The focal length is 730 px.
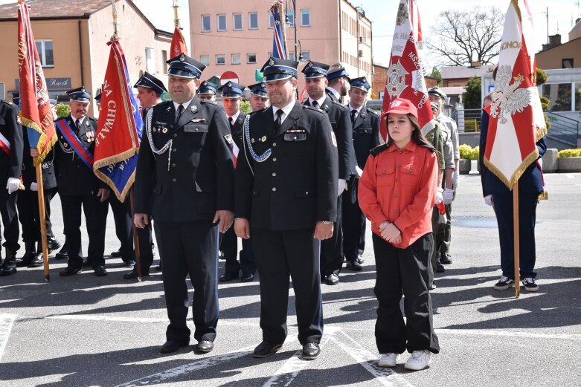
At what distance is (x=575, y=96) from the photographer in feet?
119

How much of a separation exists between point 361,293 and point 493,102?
2.40 meters

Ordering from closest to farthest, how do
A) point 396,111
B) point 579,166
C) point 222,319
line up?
point 396,111
point 222,319
point 579,166

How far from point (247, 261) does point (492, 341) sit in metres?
3.45

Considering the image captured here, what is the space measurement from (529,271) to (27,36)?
6.24m

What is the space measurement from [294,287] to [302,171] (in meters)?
0.91

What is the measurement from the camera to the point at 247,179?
5.68 m

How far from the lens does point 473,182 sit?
64.3ft

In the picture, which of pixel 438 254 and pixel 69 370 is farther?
pixel 438 254

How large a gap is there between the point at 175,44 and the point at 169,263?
19.7 feet

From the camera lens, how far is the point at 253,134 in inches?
222

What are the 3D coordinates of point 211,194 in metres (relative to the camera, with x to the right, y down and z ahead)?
(-0.63, 0.01, 5.84)

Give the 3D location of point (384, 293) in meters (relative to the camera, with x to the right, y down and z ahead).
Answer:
(0.68, 0.72, 5.28)

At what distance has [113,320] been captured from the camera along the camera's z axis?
6801mm

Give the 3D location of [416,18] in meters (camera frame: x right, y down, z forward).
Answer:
(1.32, -1.83, 7.64)

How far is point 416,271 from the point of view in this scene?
5.16 m

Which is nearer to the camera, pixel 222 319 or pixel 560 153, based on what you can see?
pixel 222 319

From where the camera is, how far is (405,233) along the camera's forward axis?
5.13 metres

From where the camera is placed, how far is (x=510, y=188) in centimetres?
734

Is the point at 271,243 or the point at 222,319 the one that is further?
the point at 222,319

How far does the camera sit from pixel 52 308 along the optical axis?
732 cm

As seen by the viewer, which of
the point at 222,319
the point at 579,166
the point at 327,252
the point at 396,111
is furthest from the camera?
the point at 579,166

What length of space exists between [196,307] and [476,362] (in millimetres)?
2195
